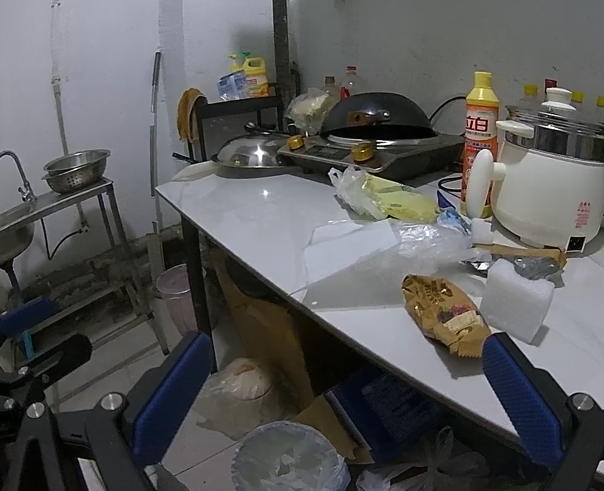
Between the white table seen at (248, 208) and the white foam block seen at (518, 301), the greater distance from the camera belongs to the white table.
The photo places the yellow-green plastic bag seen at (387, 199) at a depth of 404 mm.
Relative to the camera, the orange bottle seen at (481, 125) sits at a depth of 390 mm.
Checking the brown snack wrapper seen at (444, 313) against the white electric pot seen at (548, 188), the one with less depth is the brown snack wrapper.
